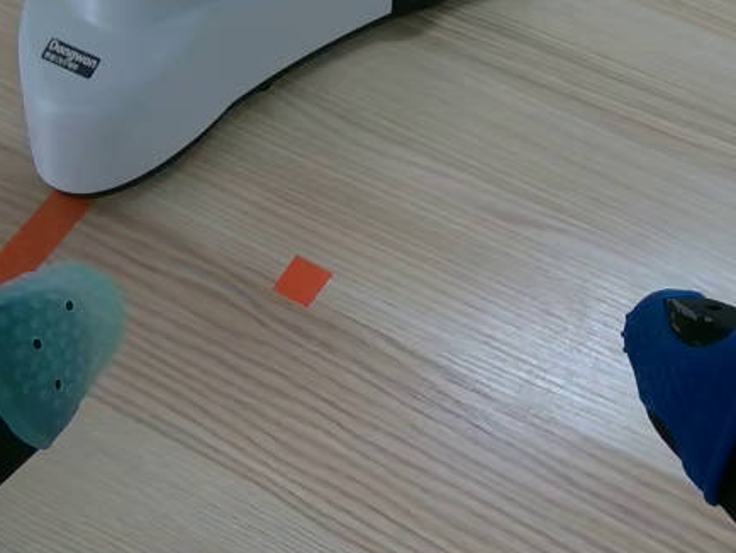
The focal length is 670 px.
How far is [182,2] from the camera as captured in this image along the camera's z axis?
27.8 cm

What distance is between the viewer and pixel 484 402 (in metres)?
0.273

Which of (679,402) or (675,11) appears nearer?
(679,402)

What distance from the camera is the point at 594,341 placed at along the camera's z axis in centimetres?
28.3

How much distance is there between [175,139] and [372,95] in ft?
0.331

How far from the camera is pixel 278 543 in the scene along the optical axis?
0.250 m

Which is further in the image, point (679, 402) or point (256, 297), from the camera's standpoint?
point (256, 297)

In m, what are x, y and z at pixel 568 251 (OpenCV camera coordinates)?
(0.093, -0.011, 0.303)

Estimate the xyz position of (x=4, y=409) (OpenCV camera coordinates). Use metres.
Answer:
(-0.050, 0.018, 0.094)

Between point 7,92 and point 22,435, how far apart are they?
30.1 cm

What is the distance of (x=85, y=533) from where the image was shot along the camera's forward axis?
0.253 m

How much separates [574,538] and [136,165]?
0.789 feet

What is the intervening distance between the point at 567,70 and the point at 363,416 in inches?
8.45

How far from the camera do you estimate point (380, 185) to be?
31.9 cm

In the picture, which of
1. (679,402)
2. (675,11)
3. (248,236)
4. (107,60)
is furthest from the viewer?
(675,11)

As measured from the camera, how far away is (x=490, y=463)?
262 mm

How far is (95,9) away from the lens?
0.279 metres

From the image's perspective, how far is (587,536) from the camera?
24.9cm

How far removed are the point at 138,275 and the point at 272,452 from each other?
0.100 metres

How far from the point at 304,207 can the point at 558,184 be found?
0.404 feet

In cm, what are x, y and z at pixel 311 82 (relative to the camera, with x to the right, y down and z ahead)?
(-2.9, -10.0, 34.7)

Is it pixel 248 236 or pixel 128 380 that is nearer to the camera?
pixel 128 380

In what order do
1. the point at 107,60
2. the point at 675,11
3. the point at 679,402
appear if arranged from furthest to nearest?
1. the point at 675,11
2. the point at 107,60
3. the point at 679,402
